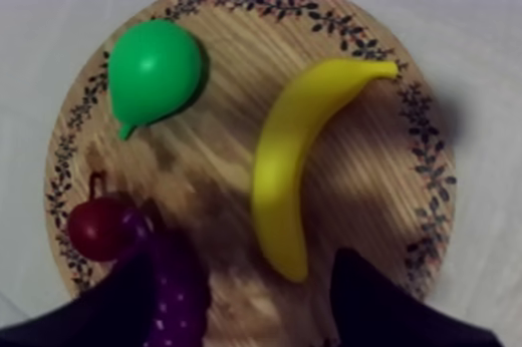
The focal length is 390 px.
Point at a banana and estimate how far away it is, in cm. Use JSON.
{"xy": [296, 160], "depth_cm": 22.3}
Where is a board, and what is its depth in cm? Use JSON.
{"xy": [210, 170], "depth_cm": 26.8}
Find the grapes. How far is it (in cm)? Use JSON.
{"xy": [177, 302], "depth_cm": 22.6}
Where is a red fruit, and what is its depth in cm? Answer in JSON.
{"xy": [97, 228], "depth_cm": 24.1}
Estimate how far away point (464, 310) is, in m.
0.231
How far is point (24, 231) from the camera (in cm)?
31.0
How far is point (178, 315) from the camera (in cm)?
22.5
